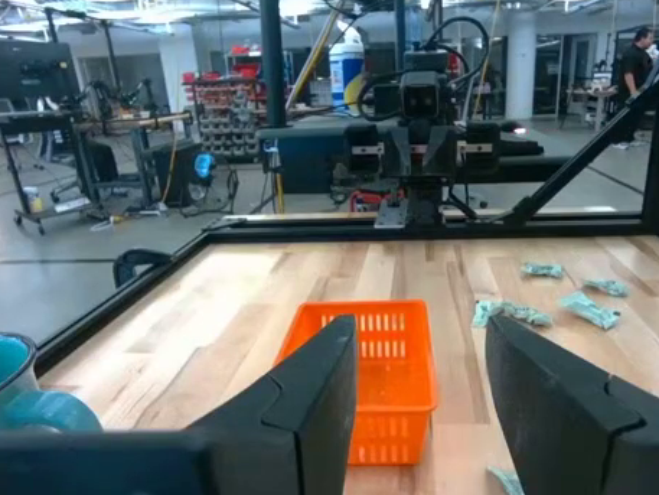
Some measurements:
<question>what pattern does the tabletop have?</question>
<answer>It has light and darker wood strips joined together, like butcher block.</answer>
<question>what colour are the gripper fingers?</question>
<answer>Black or dark grey</answer>
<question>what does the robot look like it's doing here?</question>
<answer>It looks like it's picking up small crumpled packets to put in a basket.</answer>
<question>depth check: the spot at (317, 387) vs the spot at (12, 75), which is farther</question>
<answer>Comparing how far the spot at (317, 387) and the spot at (12, 75) are from the camera, the farther is the spot at (12, 75).</answer>
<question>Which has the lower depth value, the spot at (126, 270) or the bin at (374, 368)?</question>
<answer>Of the spot at (126, 270) and the bin at (374, 368), the one in front from the camera's view is the bin at (374, 368).</answer>
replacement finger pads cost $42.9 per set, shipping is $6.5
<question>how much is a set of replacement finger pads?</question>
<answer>A set of replacement finger pads costs $42.9.</answer>
